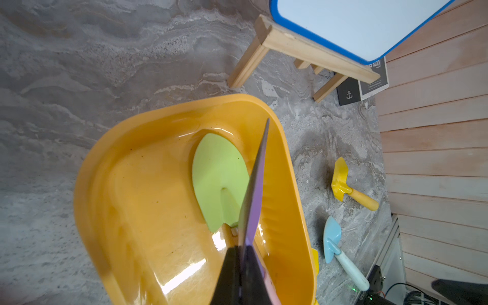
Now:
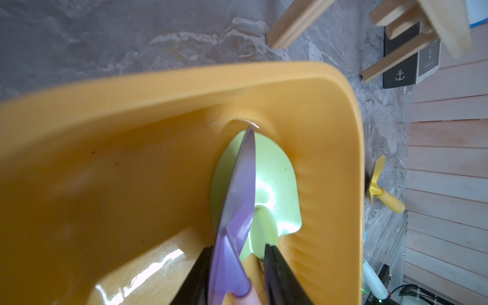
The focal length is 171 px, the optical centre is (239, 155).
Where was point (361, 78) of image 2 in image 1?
[314, 100]
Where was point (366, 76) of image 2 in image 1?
[316, 98]
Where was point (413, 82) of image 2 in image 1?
[359, 99]
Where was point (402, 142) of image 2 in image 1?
[374, 149]
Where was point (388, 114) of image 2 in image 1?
[350, 125]
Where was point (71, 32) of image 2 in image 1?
[116, 93]
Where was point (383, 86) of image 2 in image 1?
[339, 104]
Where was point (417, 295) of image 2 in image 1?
[422, 302]
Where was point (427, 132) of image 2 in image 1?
[398, 138]
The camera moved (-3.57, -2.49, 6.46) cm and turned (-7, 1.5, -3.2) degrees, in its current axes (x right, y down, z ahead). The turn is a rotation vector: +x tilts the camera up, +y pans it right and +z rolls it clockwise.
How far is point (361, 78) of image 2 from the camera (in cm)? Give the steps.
Same point in image 1: (314, 100)
Lens distortion: small
With the camera's turn undone = (314, 100) rotated by (7, -1.5, 3.2) degrees = (316, 81)
Disparity in x = 316 - 361 = -45 px
Pixels from centre = 316 - 239 = 77 px
Depth = (focal length * move right - pixels from centre * move ahead) / disparity = (171 * (-3.57) - 77 * 6.46) / (-45) = (-610.47 - 497.42) / (-45) = -1107.89 / (-45) = 24.6 cm
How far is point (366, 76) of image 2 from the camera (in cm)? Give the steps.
Same point in image 1: (316, 98)
Lens distortion: small
With the camera's turn undone = (316, 98) rotated by (7, -1.5, 3.2) degrees = (318, 79)
Disparity in x = 318 - 366 = -48 px
Pixels from centre = 318 - 239 = 79 px
Depth = (focal length * move right - pixels from centre * move ahead) / disparity = (171 * (-3.57) - 79 * 6.46) / (-48) = (-610.47 - 510.34) / (-48) = -1120.81 / (-48) = 23.4 cm
